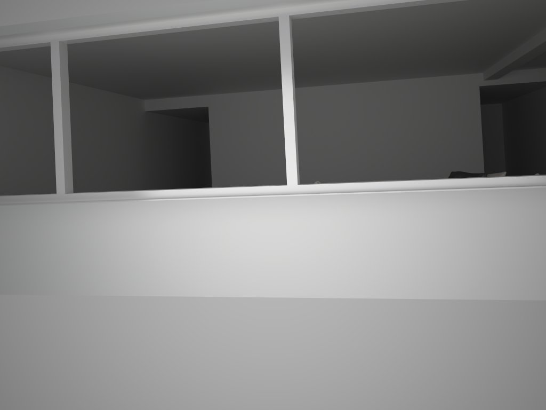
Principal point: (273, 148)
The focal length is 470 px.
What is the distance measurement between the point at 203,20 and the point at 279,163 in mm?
5837

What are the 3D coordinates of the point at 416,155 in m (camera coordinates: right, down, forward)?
(2.68, 0.13, 8.79)

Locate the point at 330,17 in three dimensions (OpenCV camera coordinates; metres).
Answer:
(0.57, -1.30, 4.66)

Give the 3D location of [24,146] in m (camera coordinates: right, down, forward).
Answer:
(-3.38, -0.03, 6.38)

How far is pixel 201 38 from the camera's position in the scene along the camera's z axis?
204 inches

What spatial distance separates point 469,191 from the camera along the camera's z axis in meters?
3.55

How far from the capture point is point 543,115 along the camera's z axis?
934 centimetres

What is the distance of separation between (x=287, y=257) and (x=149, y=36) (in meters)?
2.79

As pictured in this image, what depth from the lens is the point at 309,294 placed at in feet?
12.4

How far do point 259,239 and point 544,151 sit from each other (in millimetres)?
7878

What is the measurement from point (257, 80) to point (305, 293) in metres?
5.02

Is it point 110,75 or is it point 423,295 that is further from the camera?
point 110,75

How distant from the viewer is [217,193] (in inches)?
143

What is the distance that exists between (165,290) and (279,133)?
560 centimetres

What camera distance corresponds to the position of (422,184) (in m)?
3.32

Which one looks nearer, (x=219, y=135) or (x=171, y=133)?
(x=219, y=135)

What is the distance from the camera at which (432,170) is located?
873cm

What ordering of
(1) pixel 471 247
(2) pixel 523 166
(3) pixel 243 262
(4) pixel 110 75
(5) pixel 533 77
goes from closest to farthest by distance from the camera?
(1) pixel 471 247 → (3) pixel 243 262 → (4) pixel 110 75 → (5) pixel 533 77 → (2) pixel 523 166

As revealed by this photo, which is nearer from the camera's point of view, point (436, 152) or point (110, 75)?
point (110, 75)

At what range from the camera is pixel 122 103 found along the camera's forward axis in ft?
29.6

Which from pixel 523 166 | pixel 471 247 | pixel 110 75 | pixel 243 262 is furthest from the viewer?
pixel 523 166

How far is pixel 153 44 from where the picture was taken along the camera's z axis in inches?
210

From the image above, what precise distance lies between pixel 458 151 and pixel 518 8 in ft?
14.3
